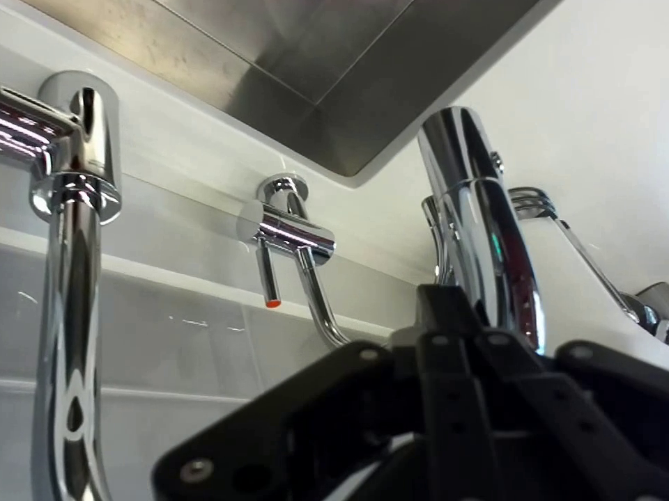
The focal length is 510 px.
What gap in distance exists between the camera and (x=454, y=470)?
0.246ft

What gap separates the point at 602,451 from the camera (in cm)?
8.0

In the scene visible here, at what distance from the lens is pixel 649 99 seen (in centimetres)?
59.2

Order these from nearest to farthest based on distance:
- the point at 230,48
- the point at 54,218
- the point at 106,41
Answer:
the point at 54,218 → the point at 106,41 → the point at 230,48

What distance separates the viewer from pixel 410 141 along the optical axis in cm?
54.2

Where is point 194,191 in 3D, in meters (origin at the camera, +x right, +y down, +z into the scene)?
(-0.135, -0.057, 0.501)

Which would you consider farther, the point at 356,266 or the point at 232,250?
the point at 356,266

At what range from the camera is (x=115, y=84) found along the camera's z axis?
38.8 centimetres

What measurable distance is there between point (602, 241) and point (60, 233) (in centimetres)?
83.1

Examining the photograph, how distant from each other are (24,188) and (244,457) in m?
0.362

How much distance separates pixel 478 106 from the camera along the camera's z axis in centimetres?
53.2

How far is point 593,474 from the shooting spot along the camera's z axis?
2.94 inches

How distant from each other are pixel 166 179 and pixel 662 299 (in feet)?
3.661

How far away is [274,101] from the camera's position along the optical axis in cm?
62.9

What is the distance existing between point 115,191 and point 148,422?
6.51 inches

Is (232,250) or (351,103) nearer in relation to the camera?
(232,250)

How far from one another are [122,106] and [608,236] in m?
0.783

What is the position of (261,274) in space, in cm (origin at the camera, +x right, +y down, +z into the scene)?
(-6.8, 2.3, 48.5)

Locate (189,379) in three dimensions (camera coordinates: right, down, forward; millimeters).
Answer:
(-118, 105, 418)

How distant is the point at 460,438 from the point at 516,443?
0.050 feet

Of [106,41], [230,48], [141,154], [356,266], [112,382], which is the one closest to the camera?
[112,382]

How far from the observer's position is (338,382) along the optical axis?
0.354 ft
